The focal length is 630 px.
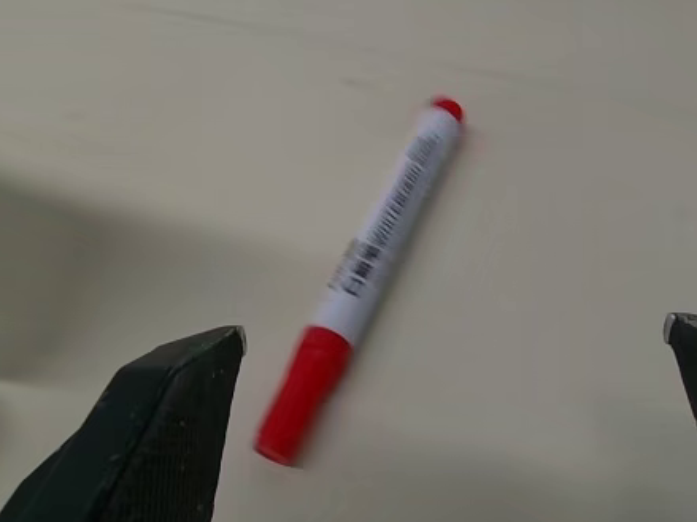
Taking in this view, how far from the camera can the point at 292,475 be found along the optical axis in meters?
0.15

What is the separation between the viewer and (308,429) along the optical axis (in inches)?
6.14

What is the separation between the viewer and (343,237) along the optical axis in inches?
7.93

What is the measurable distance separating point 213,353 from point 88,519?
3.5 centimetres

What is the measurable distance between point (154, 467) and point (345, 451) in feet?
0.31

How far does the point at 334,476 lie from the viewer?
15.3cm

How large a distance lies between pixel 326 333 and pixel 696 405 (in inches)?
3.67

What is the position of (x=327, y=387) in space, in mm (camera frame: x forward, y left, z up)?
(158, 5, -32)

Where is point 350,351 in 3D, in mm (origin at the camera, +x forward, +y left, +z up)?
(166, -1, -24)

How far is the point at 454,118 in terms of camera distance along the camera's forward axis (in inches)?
8.69

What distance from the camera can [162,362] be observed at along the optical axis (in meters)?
0.08

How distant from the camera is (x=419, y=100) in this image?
9.52 inches

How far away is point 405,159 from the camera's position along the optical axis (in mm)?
204

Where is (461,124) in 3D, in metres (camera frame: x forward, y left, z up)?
(0.226, -0.041, 0.049)

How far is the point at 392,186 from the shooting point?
0.20m

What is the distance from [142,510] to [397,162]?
15.8cm

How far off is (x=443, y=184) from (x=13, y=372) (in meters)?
0.14
